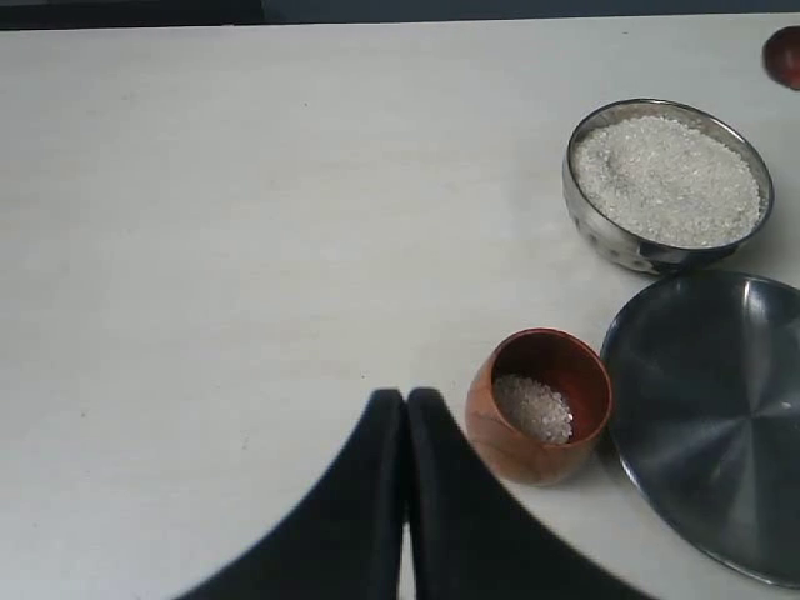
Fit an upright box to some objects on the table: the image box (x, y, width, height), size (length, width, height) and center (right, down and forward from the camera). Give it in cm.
1. stainless steel bowl: [562, 99, 212, 175]; [14.0, 14.0, 6.2]; [18.3, -7.4, 45.4] cm

